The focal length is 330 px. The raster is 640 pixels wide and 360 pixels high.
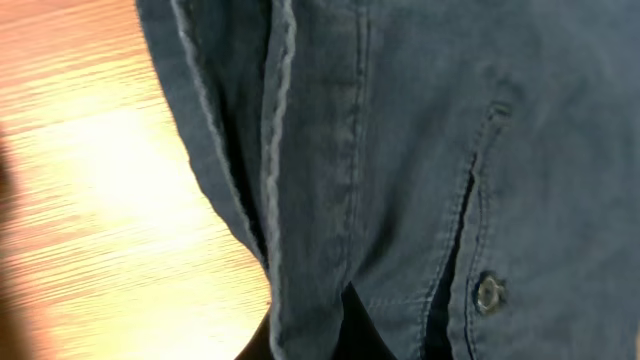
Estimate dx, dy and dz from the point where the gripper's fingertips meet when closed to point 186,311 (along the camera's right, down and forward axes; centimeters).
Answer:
(-8.2, 4.7, 10.3)

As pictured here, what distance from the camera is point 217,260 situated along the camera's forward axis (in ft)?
0.642

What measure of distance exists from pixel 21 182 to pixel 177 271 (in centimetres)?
10.4

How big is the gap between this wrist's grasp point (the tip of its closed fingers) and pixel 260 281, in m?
0.112

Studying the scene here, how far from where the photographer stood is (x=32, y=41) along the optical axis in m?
0.180

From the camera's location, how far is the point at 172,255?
19.5 cm

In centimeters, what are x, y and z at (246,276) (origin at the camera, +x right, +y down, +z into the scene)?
(-4.5, 5.8, 19.7)

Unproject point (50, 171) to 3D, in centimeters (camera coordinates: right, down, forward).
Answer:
(-15.8, -0.6, 18.7)

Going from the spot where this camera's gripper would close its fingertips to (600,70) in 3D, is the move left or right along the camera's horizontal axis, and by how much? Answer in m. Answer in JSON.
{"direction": "right", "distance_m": 0.178}

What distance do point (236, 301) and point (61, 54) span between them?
174mm

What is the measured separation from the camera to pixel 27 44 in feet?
0.590

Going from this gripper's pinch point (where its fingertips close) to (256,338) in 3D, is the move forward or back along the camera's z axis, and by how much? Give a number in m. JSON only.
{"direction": "back", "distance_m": 0.033}

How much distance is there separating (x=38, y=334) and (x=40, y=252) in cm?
5.2

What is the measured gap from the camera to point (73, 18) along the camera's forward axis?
17.9 centimetres

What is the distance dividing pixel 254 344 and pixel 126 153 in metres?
0.170

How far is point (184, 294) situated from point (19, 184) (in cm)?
11.5

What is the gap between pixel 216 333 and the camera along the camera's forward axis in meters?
0.200

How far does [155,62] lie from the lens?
18.3cm

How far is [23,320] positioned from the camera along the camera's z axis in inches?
7.70

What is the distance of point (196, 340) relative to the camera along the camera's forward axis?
20.0cm

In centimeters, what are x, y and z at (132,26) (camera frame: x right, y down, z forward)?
(-10.6, -8.7, 18.1)
